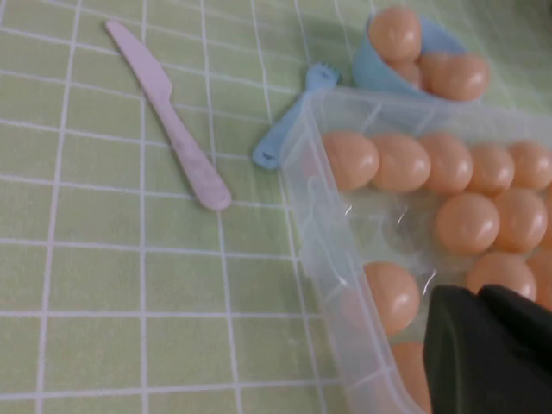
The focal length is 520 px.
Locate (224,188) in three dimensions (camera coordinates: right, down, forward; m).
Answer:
(-0.033, -0.015, 0.325)

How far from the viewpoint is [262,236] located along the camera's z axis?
0.324m

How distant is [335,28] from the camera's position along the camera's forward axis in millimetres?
477

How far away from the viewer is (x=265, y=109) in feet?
1.261

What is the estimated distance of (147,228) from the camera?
0.299m

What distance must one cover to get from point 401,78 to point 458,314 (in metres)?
0.342

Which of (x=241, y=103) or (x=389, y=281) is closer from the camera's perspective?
(x=389, y=281)

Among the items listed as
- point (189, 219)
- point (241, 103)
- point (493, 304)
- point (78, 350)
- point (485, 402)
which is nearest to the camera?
point (485, 402)

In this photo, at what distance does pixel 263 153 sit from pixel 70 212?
0.130 m

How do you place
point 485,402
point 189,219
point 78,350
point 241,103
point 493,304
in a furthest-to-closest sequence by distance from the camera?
1. point 241,103
2. point 189,219
3. point 78,350
4. point 493,304
5. point 485,402

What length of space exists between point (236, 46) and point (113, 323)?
242 millimetres

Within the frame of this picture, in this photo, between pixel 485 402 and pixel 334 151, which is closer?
pixel 485 402

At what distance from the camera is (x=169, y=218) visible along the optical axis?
1.008ft

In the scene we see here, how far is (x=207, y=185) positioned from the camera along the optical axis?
32.2 cm

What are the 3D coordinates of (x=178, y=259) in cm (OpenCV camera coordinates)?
(-5.6, 2.7, 29.6)

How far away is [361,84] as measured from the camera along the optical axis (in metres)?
0.436

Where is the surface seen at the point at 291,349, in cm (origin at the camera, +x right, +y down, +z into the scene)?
(0.7, 7.6, 29.1)

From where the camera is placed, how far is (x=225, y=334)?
28.2cm

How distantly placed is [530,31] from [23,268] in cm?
61.0

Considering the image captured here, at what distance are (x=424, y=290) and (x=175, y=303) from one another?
0.164 meters

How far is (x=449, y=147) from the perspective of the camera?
377mm

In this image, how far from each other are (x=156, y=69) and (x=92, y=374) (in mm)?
207

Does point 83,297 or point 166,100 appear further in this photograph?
point 166,100
